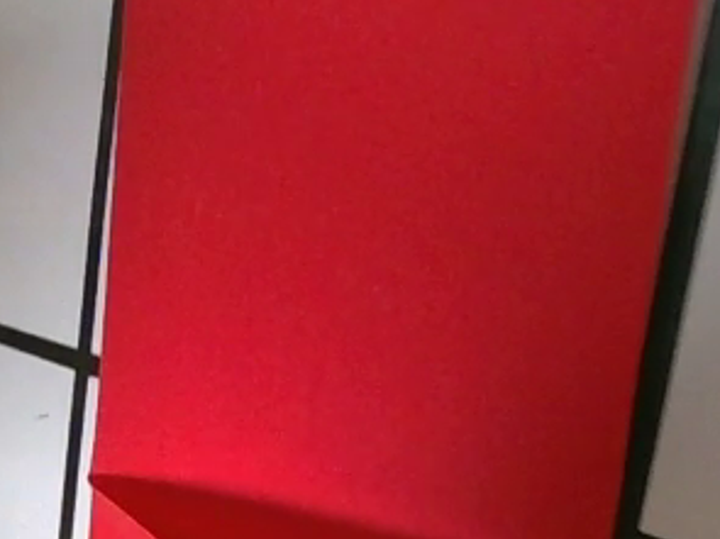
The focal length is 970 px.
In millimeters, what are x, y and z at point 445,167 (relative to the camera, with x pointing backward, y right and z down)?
(-125, 11, -13)

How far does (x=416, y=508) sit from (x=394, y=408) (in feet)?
0.044

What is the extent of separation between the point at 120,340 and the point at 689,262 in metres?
0.095

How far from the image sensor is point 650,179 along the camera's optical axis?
0.357ft

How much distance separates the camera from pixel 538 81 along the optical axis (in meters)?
0.118

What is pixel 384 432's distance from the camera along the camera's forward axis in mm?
128

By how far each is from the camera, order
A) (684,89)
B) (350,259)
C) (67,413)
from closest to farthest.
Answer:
(684,89) → (350,259) → (67,413)

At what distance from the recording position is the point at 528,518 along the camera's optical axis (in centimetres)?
11.5

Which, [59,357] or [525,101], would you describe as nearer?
[525,101]

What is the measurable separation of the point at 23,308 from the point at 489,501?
10.3cm

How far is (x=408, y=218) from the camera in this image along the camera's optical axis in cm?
12.8

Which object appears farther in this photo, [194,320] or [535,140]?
[194,320]

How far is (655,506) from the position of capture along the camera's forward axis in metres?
0.106

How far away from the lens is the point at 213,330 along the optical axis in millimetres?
148

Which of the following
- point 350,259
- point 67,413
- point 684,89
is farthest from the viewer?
point 67,413

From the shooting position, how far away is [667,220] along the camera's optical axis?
0.353ft

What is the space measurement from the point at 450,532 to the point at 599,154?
0.161 feet

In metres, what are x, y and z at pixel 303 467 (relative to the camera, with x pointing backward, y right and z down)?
(-0.136, -0.008, 0.028)

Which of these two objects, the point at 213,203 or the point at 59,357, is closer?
the point at 213,203

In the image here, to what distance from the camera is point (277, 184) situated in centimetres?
14.2

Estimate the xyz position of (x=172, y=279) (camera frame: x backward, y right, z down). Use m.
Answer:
(-0.154, -0.030, 0.002)

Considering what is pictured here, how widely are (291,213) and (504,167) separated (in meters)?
0.034

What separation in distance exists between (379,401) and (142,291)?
0.166 ft
